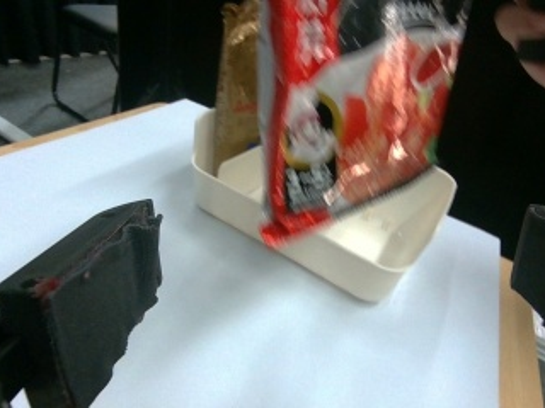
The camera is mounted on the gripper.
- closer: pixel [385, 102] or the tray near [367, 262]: pixel [385, 102]
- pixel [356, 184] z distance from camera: 21.9cm
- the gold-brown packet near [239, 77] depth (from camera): 33.7cm
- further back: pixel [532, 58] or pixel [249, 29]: pixel [249, 29]
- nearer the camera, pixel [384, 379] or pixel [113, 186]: pixel [384, 379]
